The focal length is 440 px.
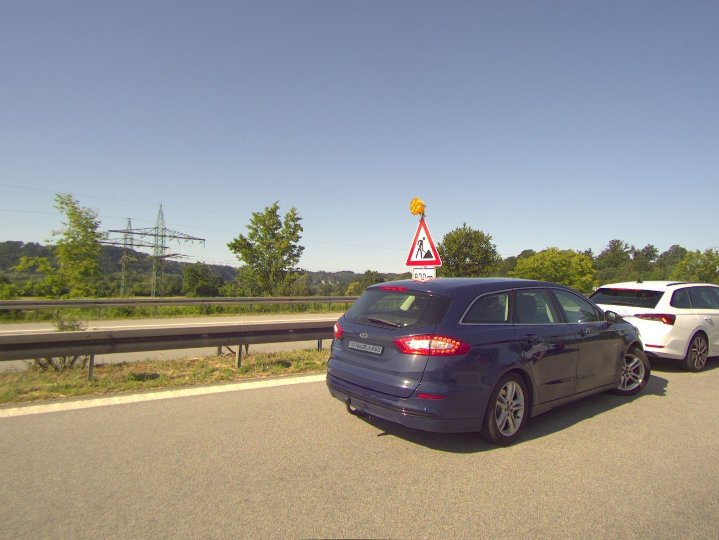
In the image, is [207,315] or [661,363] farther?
[207,315]

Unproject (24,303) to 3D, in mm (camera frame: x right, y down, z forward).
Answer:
(-12090, 1146, 15798)

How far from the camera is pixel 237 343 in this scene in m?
6.78

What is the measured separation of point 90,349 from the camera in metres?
5.51

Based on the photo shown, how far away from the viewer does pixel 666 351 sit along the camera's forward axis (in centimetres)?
724

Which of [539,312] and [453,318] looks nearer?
[453,318]

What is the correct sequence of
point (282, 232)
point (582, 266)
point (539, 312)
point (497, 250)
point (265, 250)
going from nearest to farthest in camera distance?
point (539, 312) → point (265, 250) → point (282, 232) → point (497, 250) → point (582, 266)

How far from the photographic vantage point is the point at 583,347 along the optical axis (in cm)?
494

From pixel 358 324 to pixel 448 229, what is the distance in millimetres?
39107

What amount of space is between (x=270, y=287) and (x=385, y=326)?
2139cm

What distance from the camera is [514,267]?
47059 millimetres

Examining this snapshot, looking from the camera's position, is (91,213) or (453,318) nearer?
(453,318)

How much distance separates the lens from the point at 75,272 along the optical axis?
19528mm

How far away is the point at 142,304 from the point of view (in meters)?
20.8

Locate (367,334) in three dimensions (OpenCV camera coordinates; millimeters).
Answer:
(74, 566, 4067)

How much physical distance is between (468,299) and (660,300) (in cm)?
512

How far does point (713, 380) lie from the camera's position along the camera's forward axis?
6586mm

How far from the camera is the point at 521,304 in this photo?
5.00 metres

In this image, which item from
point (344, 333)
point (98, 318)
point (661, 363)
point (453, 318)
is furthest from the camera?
point (98, 318)

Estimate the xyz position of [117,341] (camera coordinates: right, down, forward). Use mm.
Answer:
(-3156, 892, 5704)

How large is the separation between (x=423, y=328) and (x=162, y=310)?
776 inches

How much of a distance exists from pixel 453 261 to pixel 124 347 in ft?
124

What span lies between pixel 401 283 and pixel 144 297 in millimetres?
16525
